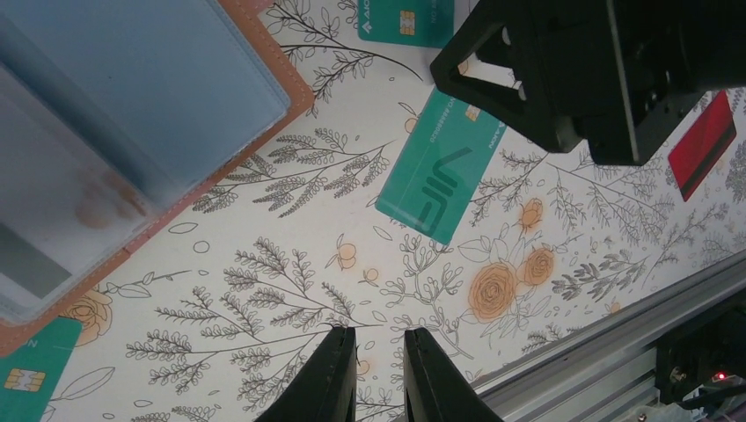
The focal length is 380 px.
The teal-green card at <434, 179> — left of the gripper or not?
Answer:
Nope
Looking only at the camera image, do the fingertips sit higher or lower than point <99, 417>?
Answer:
Higher
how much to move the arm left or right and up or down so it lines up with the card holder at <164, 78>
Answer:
Left 8.2cm, up 5.6cm
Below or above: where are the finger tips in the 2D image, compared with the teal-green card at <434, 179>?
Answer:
Below
